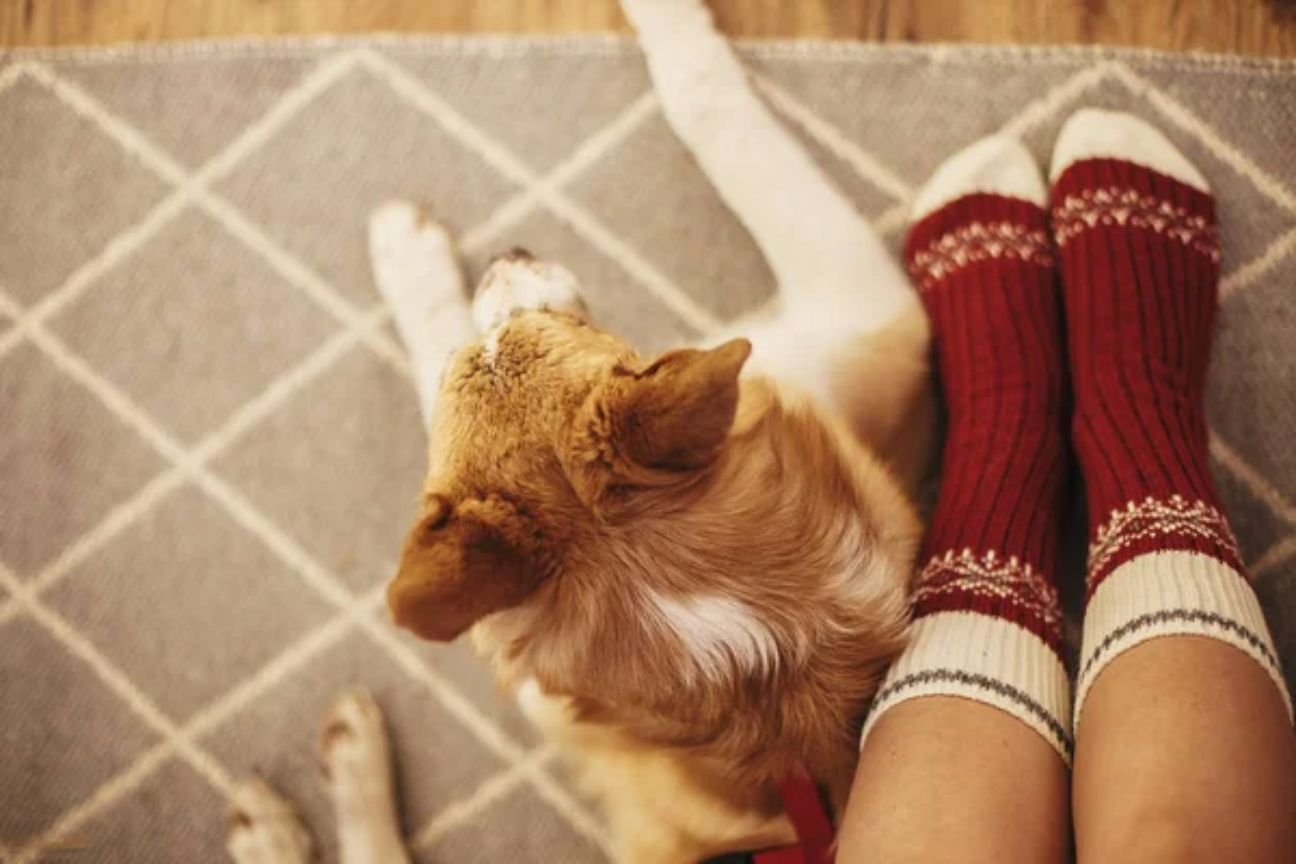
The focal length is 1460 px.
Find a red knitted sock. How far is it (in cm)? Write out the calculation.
Position in the image: (990, 446)
Edge pixels: (990, 139), (994, 705)
Size in the image = sqrt((994 - 990)^2 + (705 - 139)^2) = 566 px
Actual size ≈ 33.0 cm
Depth = focal length * actual size / size in the image = 1460 * 33.0 / 566 = 85.1 cm
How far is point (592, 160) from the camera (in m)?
0.939
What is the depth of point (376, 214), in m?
0.939
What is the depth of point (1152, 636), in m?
0.699
